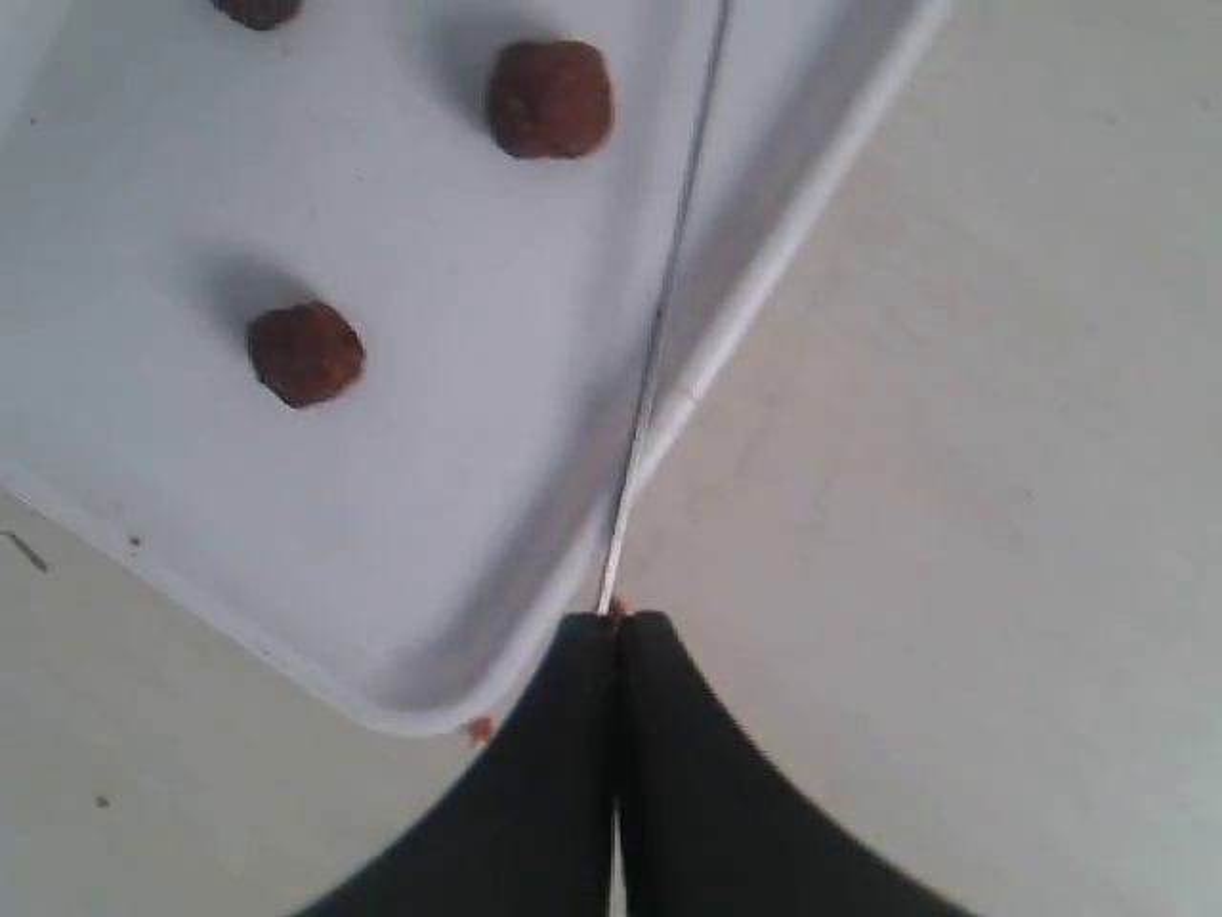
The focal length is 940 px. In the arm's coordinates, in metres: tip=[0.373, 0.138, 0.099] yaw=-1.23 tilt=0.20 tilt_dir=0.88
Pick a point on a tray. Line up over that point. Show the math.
Tray: at (205, 172)
Where the gripper would land: (653, 482)
Offset right in the image ≈ -0.112 m
Offset up in the image ≈ 0.070 m
Image right, in the arm's axes = (cos(yaw), sin(yaw)) = (cos(-1.23), sin(-1.23)) = (0.334, -0.942)
Image up, in the arm's axes = (-sin(yaw), cos(yaw)) = (0.942, 0.334)
Move = offset right × image right + offset up × image up = -0.112 × (0.334, -0.942) + 0.070 × (0.942, 0.334) = (0.029, 0.129) m
Goal = tip + move = (0.373, 0.138) + (0.029, 0.129) = (0.402, 0.267) m
Length of the move = √(0.029² + 0.129²) = 0.132 m
Lined up already (within 0.02 m)? 0.132 ≥ 0.02, so no
